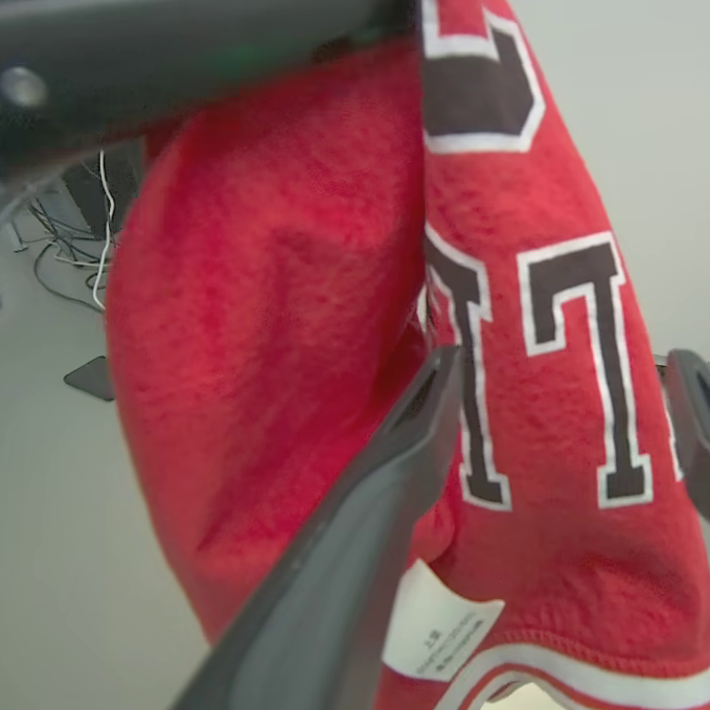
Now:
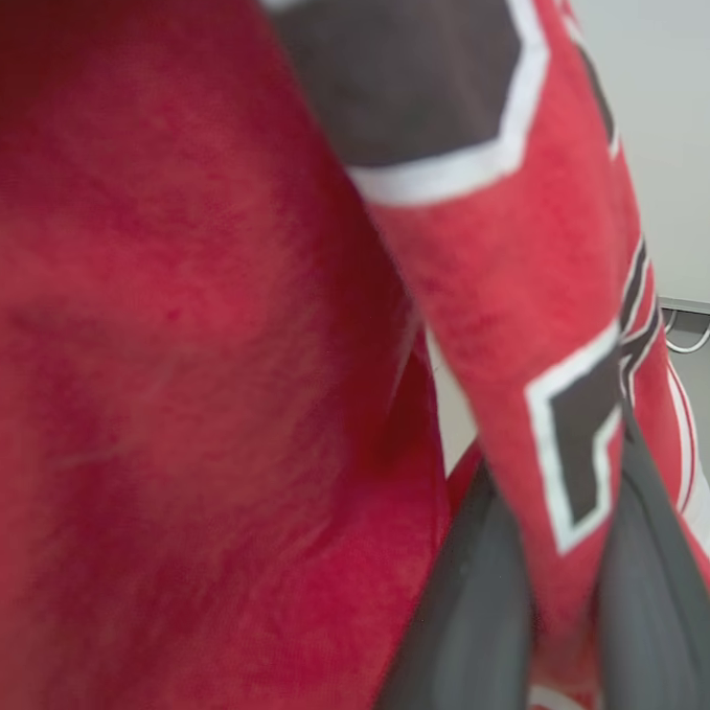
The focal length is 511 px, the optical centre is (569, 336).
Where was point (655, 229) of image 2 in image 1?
hidden
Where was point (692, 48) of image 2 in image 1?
[633, 132]
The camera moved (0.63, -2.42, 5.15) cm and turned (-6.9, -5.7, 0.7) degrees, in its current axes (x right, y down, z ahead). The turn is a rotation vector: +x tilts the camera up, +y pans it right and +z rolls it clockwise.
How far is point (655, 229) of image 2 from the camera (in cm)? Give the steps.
Same point in image 1: hidden, so can't triangulate
Estimated depth ≈ 69.8 cm
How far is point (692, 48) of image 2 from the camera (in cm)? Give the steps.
Same point in image 1: (633, 132)
Lens distortion: small
With the camera's turn undone = (633, 132) rotated by (6.9, 5.7, -0.7) degrees = (688, 51)
Parallax in x = 688 − 692 = -4 px, too small to triangulate
Estimated depth ≈ 54.0 cm
